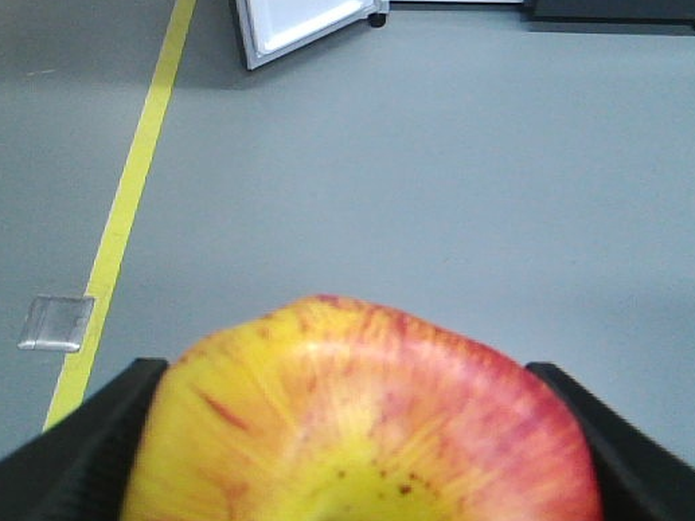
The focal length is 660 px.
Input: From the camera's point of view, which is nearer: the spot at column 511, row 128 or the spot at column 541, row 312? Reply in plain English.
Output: I'd say the spot at column 541, row 312.
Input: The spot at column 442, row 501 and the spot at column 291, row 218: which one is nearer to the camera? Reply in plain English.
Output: The spot at column 442, row 501, by the look of it.
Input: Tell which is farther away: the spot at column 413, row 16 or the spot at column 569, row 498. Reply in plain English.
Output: I'd go with the spot at column 413, row 16.
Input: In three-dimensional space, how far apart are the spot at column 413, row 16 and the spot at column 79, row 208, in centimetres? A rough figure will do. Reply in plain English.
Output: My estimate is 97 centimeters.
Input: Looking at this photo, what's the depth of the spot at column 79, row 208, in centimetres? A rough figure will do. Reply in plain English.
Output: It's roughly 144 centimeters from the lens.
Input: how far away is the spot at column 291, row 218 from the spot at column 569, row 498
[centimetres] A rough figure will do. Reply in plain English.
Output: That's roughly 133 centimeters.
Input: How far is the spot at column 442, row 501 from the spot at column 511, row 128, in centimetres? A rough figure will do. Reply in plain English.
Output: Close to 152 centimeters.
